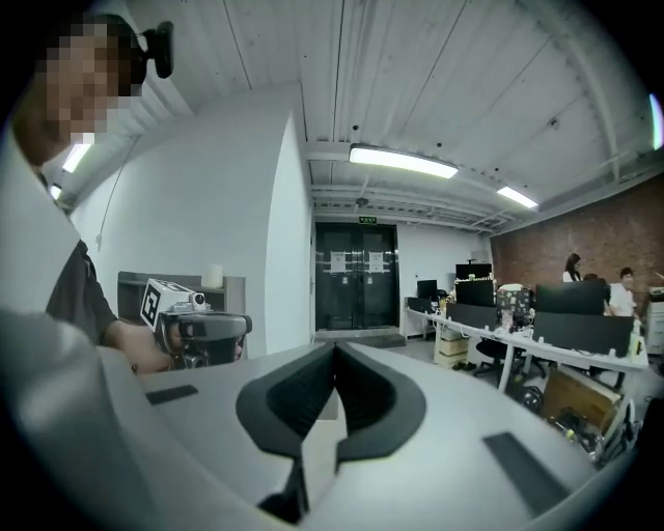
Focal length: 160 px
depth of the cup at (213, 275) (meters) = 0.53
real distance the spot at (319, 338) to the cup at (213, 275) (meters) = 3.07
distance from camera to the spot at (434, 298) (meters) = 2.42
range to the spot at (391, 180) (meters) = 2.24
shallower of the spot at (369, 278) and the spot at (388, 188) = spot at (388, 188)
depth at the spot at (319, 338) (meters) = 3.17
